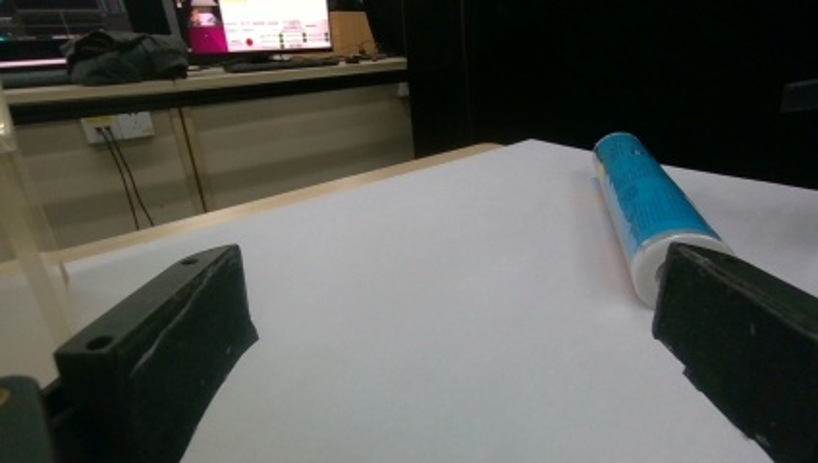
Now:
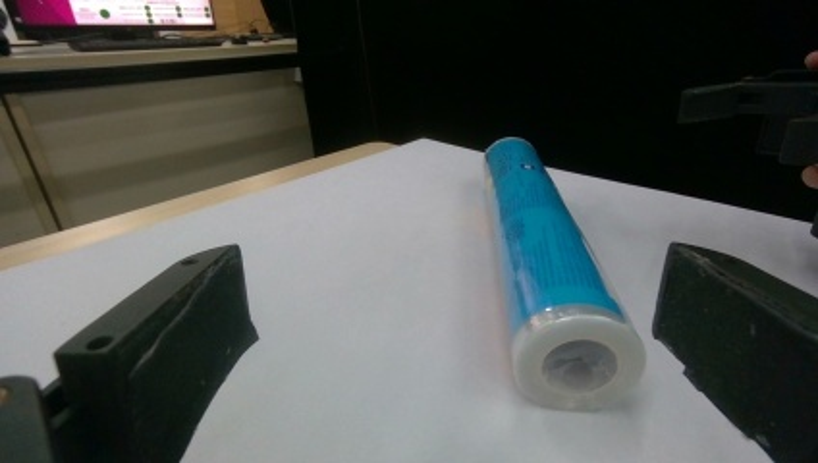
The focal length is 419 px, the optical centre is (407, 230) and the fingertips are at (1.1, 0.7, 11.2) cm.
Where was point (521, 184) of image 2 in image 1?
[633, 164]
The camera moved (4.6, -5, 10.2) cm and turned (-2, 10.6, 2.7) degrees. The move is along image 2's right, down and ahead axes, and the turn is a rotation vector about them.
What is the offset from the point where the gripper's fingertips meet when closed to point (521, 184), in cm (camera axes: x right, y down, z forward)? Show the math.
In image 1: (633, 164)
Lens distortion: small
With the camera's turn undone = (633, 164) rotated by (2, -10.6, -2.7) degrees = (539, 146)
Shift in y = 146 - 184 = -38 px
Pixels from centre = 146 - 230 = -84 px
Depth = (focal length * move down - pixels from centre * move ahead) / shift = (419 * (-5) - (-84) * 10.2) / (-38) = (-2095 - (-856.8)) / (-38) = -1238.2 / (-38) = 32.6 cm
Right of the camera = (x - centre x) * depth / focal length = (521 - 407) * 32.6 / 419 = 8.9 cm
Down from the camera = (y - centre y) * depth / focal length = (184 - 230) * 32.6 / 419 = -3.6 cm
Offset = (right, down, depth) - fingertips = (8.9, -3.6, 32.6) - (1.1, 0.7, 11.2) = (7.8, -4.3, 21.4) cm
Between the fingers? no
